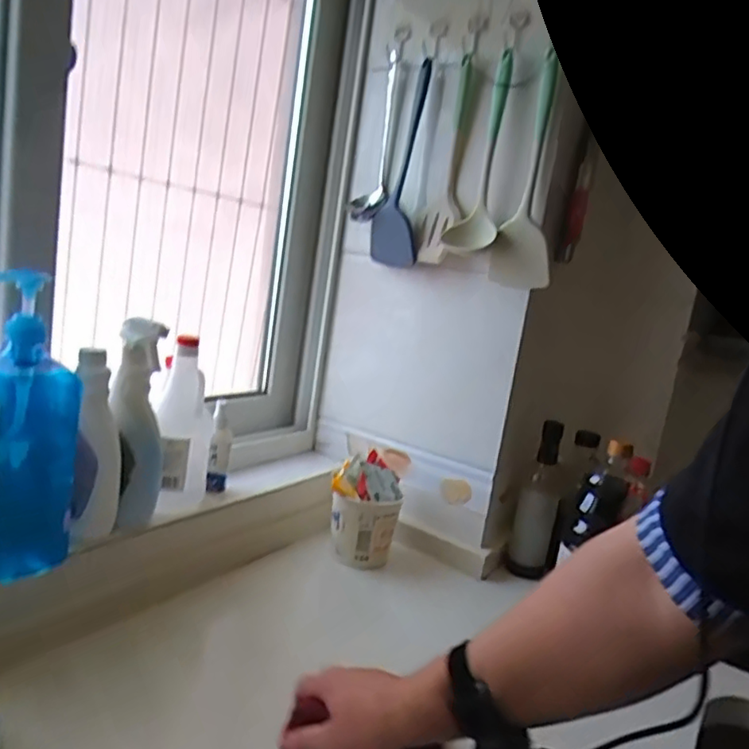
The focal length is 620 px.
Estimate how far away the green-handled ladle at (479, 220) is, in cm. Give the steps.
Opposite edges: (512, 48), (446, 249)
True size: about 30.7 cm
Apparent size = sqrt((512 - 446)^2 + (249 - 48)^2) = 212 px
Depth = focal length * true size / apparent size = 620 * 30.7 / 212 = 89.8 cm
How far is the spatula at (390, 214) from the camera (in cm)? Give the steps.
Opposite edges: (424, 59), (406, 268)
True size: about 32.9 cm
Apparent size = sqrt((424 - 406)^2 + (268 - 59)^2) = 210 px
Depth = focal length * true size / apparent size = 620 * 32.9 / 210 = 97.1 cm
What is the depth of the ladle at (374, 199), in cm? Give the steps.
Opposite edges: (399, 53), (353, 221)
True size: about 28.5 cm
Apparent size = sqrt((399 - 353)^2 + (221 - 53)^2) = 174 px
Depth = focal length * true size / apparent size = 620 * 28.5 / 174 = 101.6 cm
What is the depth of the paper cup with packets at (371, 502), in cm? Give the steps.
Opposite edges: (372, 448), (370, 570)
True size: about 18.7 cm
Apparent size = sqrt((372 - 370)^2 + (570 - 448)^2) = 122 px
Depth = focal length * true size / apparent size = 620 * 18.7 / 122 = 95.0 cm
